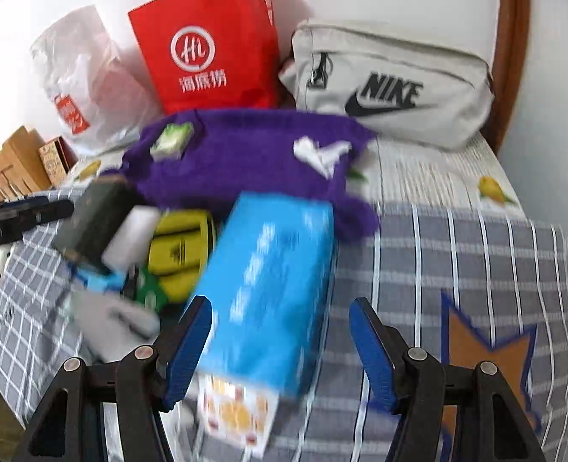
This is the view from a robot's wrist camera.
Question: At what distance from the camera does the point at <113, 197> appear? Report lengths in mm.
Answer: 274

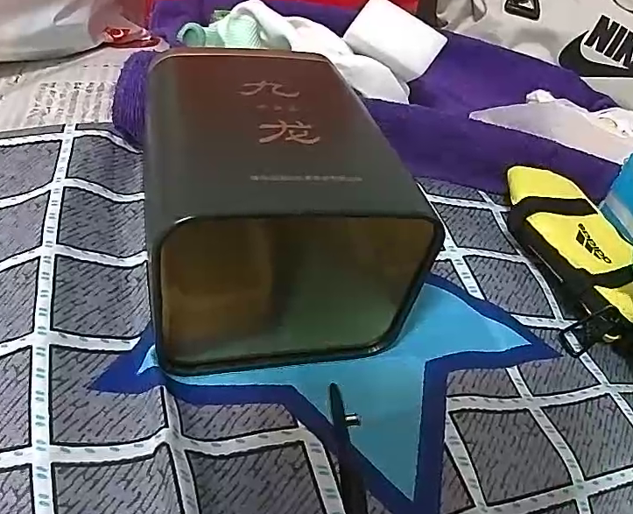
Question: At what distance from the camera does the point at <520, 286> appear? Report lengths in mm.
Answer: 229

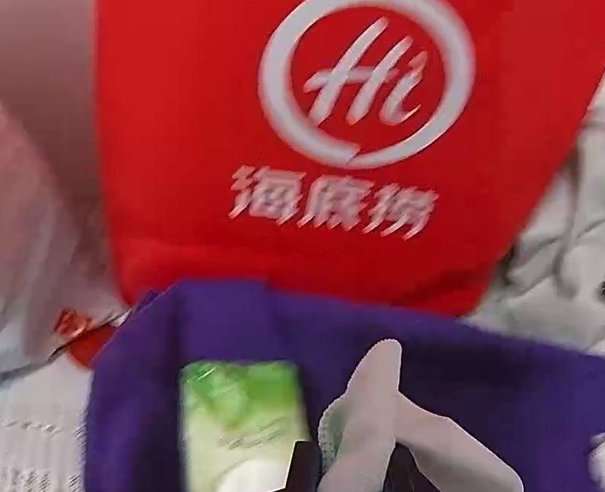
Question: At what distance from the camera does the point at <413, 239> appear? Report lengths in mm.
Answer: 243

